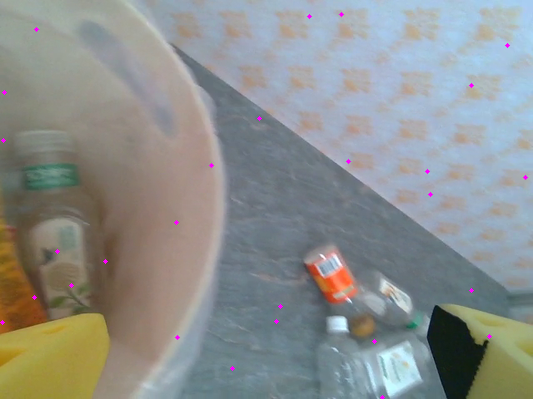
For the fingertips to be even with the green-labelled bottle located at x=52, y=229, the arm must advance 5.7 in.
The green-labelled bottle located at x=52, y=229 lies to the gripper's left.
